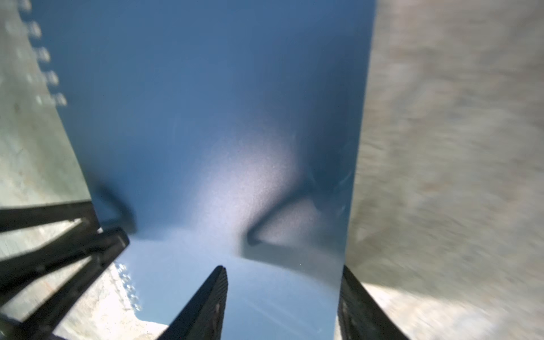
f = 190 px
**Question:** Q: in the gripper frame, how should the end effector translate to align with the navy notebook? Answer in a sentence.
**Answer:** Go 29mm to the left and 70mm up.

**Question:** Would the navy notebook remain out ahead of the end effector after it moves 37mm forward?
**Answer:** No

